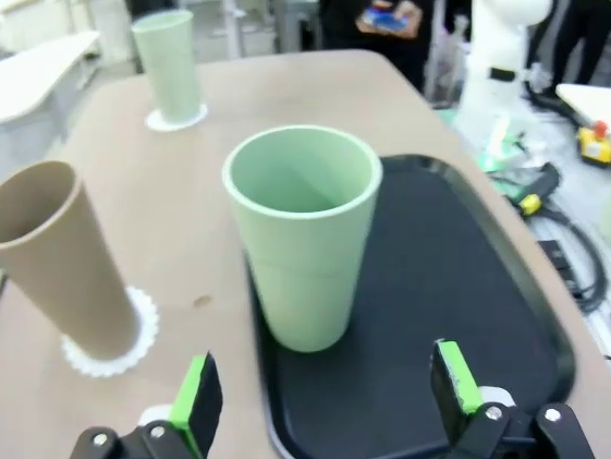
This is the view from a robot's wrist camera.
Answer this for the image: the brown cup at (59, 258) closer to the camera than the spot at (346, 389)? Reply YES or NO.
YES
From the camera, how far is the spot at (584, 141)? Answer in a sentence.
I'd say 74.4 centimeters.
What is the distance between the camera and the spot at (461, 414)? Tell me briefly.
About 9.7 centimeters from the camera.
For this image, determine the depth of the spot at (435, 147). Answer in a sentence.
That's 51.4 centimeters.
how far is the spot at (584, 141) from the brown cup at (59, 258) in real life
Tell me briefly.
Looks like 98.2 centimeters.
Depth check: which is nearer the camera, the spot at (528, 388) or the spot at (324, 232)? Answer in a sentence.
The spot at (324, 232) is nearer the lens.
Along the viewing direction, how far away is the spot at (158, 194)? Tell me briefly.
Approximately 45.5 centimeters.
